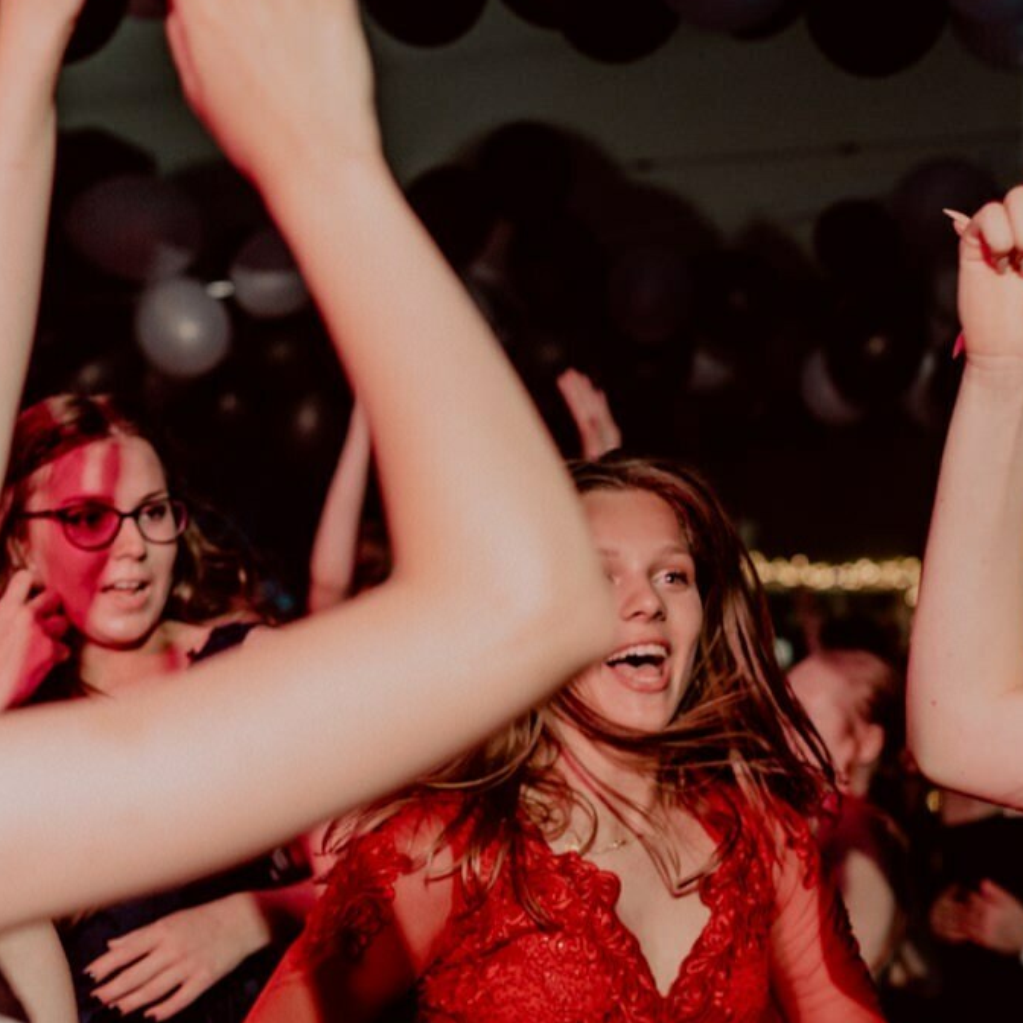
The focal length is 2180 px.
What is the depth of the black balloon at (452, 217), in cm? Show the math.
Edges: (425, 171), (478, 258)
Actual size: about 31.7 cm
Apparent size = sqrt((478 - 425)^2 + (258 - 171)^2) = 102 px
Depth = focal length * actual size / apparent size = 2180 * 31.7 / 102 = 677.5 cm
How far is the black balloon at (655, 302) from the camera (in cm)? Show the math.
Edges: (650, 244), (650, 347)
Actual size: about 33.4 cm
Apparent size = 347 - 244 = 103 px
Depth = focal length * actual size / apparent size = 2180 * 33.4 / 103 = 706.9 cm
